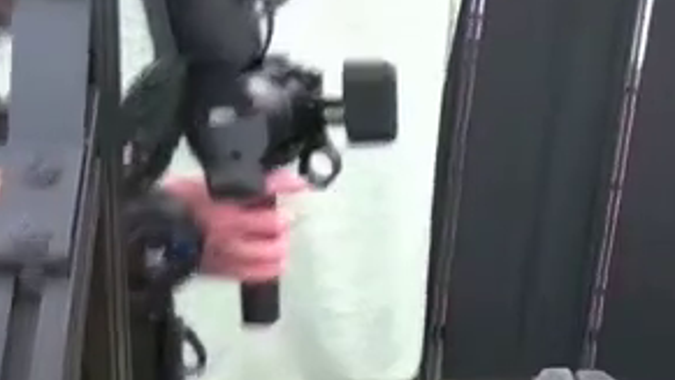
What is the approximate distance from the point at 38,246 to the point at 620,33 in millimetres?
1926

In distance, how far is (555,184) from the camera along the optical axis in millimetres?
1982

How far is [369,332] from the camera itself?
1.947 metres

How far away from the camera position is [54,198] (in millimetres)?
229

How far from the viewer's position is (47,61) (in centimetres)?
24.6

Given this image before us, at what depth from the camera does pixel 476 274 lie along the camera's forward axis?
6.644ft

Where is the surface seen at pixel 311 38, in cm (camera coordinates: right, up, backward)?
(-4.5, 34.0, -178.9)

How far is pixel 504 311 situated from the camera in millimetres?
2053

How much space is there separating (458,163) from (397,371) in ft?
1.896

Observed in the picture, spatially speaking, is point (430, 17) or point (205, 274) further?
point (430, 17)

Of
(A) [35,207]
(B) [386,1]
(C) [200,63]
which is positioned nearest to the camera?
(A) [35,207]

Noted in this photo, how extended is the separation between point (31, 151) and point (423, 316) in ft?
5.907

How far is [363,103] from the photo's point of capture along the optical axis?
22.17 inches

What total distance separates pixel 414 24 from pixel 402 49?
0.211 feet

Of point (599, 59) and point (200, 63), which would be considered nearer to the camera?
point (200, 63)

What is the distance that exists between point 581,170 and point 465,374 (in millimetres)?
667

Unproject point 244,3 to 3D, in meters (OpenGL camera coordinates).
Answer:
(-0.056, 0.121, -0.530)

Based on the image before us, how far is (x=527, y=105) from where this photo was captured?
1934mm

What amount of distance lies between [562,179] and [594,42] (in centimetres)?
36.9

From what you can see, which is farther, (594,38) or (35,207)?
(594,38)

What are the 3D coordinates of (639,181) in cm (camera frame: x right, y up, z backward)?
(84.1, 2.9, -198.6)

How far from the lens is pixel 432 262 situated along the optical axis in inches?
78.58

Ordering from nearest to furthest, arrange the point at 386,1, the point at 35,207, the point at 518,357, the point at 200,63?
the point at 35,207, the point at 200,63, the point at 386,1, the point at 518,357
